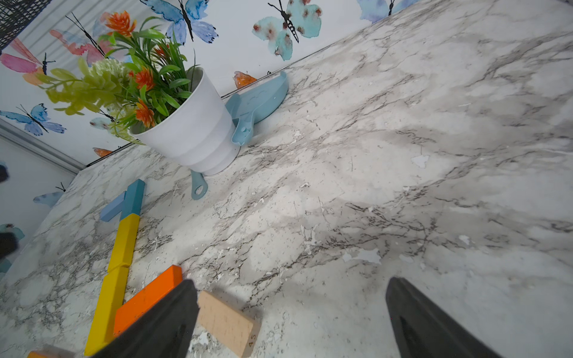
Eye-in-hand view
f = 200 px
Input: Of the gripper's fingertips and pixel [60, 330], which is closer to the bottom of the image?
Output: Pixel [60, 330] is nearer the bottom of the image than the gripper's fingertips.
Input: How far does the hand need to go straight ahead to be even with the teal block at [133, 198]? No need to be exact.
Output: Roughly 26 cm ahead of the tips.
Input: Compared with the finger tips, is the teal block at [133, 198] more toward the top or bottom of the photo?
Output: The teal block at [133, 198] is nearer the top of the photo than the finger tips.
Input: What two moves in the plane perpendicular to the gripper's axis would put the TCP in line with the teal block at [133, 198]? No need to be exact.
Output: To line the gripper up with the teal block at [133, 198] in its own frame, it should move 30 cm to the left and 12 cm down.
